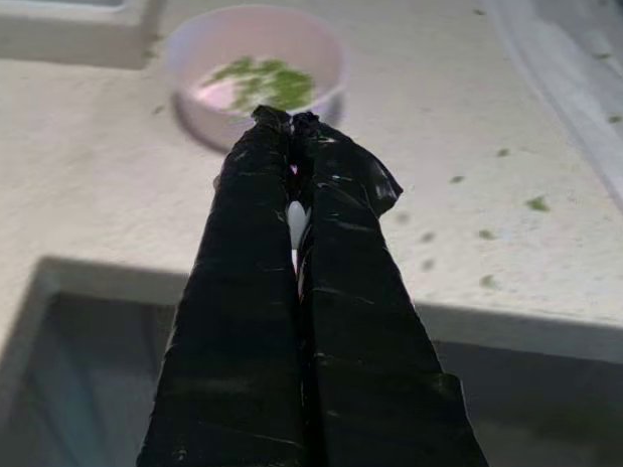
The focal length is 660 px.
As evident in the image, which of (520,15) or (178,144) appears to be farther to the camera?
(520,15)

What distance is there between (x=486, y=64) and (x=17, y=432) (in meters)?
0.412

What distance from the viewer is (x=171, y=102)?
17.78 inches

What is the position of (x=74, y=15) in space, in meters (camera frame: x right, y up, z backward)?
(-0.170, 0.157, -0.448)

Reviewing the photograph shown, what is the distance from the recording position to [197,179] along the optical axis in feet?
1.338

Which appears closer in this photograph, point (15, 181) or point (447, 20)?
point (15, 181)

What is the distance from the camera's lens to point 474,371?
1.441 ft

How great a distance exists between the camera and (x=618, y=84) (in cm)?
50.4

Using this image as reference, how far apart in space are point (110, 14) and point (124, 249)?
18.7cm

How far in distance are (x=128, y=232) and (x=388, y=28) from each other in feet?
0.926

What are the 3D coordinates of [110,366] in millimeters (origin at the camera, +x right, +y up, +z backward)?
(-156, -104, -496)

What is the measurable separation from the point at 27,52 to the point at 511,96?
14.11 inches

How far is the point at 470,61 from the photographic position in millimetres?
512

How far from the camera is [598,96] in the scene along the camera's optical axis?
496mm

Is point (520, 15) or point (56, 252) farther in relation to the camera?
point (520, 15)

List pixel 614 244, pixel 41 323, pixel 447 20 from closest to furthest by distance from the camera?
pixel 41 323, pixel 614 244, pixel 447 20

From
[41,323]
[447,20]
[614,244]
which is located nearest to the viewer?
[41,323]

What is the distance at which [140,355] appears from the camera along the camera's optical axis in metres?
0.507

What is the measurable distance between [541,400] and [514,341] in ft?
0.263

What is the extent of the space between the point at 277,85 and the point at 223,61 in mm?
42

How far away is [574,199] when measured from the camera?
0.432m

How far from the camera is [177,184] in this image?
0.404 m

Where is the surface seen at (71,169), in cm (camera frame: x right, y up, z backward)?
(-15.4, 4.0, -40.3)
